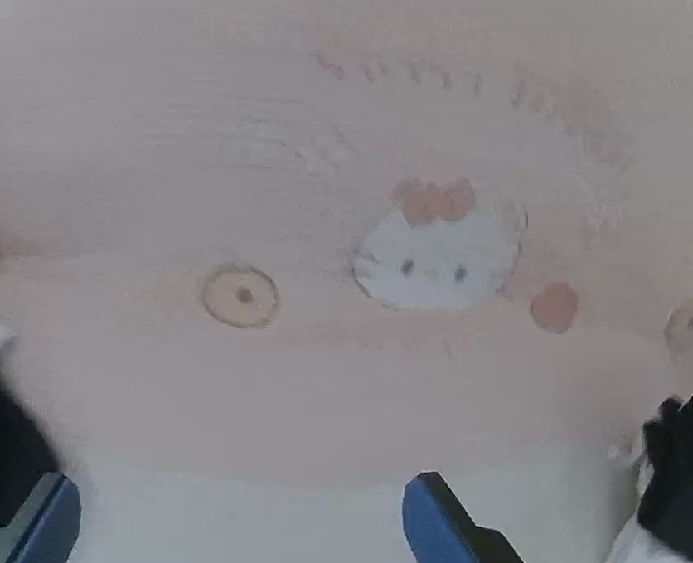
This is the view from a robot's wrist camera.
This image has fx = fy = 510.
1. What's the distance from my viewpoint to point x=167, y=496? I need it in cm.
approx. 32.1 cm
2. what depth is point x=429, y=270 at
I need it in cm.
approx. 49.9 cm
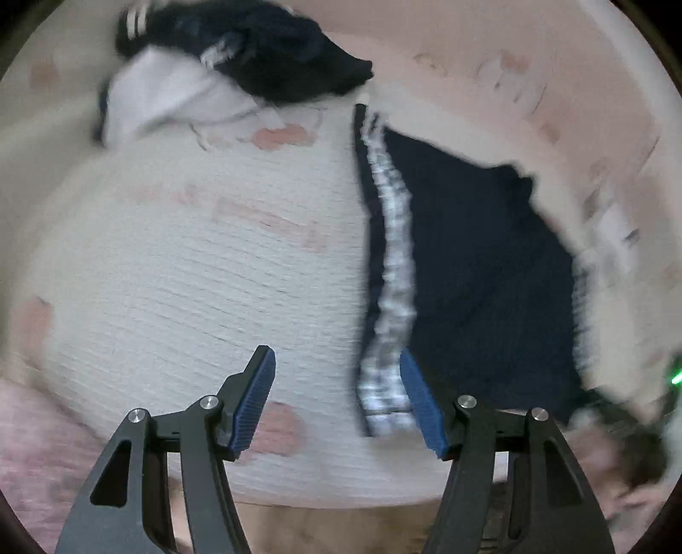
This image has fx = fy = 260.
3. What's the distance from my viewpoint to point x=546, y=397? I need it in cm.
approx. 17.6 cm
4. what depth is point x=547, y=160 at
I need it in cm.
approx. 35.5 cm
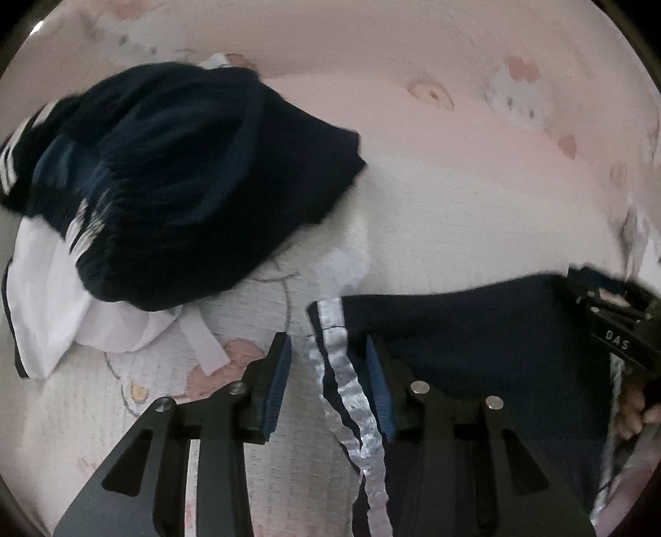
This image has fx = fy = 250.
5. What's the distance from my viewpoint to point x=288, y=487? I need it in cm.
approx. 10.0 cm
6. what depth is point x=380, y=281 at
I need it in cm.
approx. 15.1 cm
